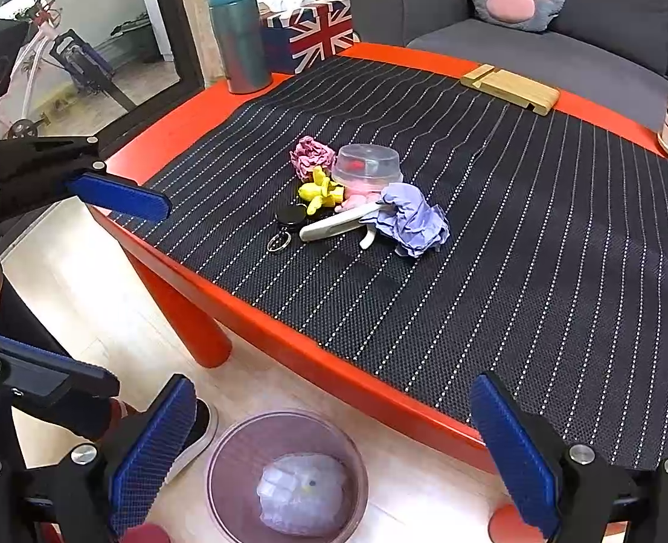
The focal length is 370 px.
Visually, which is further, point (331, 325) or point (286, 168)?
point (286, 168)

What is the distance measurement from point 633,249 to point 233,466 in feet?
1.835

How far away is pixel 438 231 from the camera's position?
23.4 cm

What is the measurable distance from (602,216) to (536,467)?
0.301 meters

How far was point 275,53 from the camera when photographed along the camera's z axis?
480 mm

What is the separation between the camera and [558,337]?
210mm

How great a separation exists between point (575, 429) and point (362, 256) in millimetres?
187

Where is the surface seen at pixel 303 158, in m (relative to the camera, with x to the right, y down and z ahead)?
(-0.026, -0.096, 0.305)

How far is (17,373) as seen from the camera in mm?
89

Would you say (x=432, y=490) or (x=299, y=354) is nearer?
(x=299, y=354)

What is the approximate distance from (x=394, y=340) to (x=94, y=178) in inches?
7.65

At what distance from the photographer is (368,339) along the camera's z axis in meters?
0.223

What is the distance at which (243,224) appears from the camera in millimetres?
300

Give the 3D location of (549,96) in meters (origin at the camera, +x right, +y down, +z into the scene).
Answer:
(0.285, -0.232, 0.393)

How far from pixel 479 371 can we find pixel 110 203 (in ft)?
0.747

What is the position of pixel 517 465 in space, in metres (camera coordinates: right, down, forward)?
(0.045, 0.047, 0.074)

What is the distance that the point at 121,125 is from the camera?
4.332 ft

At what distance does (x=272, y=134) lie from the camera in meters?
0.388

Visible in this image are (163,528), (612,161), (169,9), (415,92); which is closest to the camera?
(612,161)

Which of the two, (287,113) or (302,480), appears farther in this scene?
(302,480)

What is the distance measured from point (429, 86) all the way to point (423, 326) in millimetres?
360

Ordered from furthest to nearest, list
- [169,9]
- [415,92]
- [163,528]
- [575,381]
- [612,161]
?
[169,9] → [163,528] → [415,92] → [612,161] → [575,381]

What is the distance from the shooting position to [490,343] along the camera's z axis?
21.4cm
